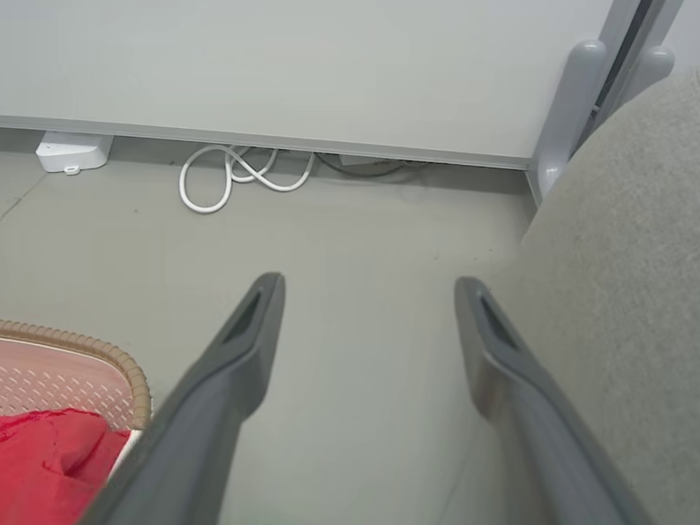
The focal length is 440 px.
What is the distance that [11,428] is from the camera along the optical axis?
13.92 inches

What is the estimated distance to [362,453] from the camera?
412 millimetres

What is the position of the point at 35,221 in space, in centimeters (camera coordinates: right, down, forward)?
(-44.1, -5.8, 61.8)

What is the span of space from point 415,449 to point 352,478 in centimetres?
6.6

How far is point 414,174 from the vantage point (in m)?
0.704

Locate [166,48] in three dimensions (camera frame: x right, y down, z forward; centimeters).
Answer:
(-23.0, -26.8, 54.7)

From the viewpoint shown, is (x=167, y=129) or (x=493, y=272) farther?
(x=167, y=129)

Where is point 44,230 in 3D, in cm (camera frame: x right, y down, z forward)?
(-41.9, -4.4, 60.4)

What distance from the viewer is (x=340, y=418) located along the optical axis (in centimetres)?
43.5

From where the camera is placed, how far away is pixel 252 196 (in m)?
0.659

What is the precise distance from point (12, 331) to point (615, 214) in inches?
15.56

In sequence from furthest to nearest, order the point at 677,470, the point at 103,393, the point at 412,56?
the point at 412,56 > the point at 103,393 > the point at 677,470

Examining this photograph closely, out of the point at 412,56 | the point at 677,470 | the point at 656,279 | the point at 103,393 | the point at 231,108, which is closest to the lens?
the point at 677,470

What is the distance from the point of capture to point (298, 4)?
0.489m

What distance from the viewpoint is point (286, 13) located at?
0.498 m

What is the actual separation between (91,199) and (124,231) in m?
0.096

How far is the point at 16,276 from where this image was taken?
550 millimetres

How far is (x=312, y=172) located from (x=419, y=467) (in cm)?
46.8

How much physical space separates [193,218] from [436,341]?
0.379m

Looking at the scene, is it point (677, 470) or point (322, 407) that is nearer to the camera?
point (677, 470)

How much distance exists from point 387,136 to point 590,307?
43.9 centimetres

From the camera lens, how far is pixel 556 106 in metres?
0.534

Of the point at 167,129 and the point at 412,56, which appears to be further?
the point at 167,129
